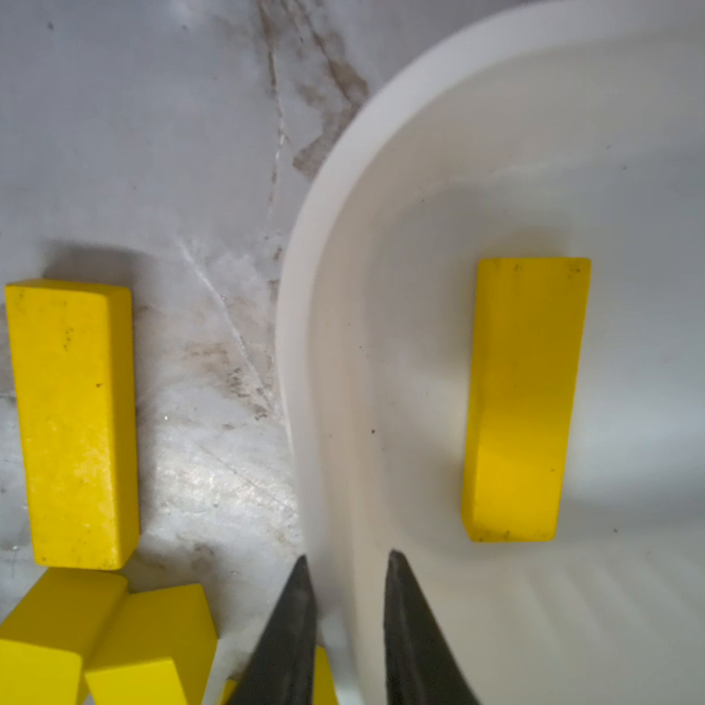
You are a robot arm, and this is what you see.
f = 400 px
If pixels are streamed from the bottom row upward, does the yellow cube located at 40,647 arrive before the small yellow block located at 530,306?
yes
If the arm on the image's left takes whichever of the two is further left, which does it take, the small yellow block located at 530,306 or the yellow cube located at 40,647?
the yellow cube
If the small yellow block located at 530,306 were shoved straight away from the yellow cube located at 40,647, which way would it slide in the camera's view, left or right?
right
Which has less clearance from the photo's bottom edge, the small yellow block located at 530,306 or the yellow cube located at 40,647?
the yellow cube
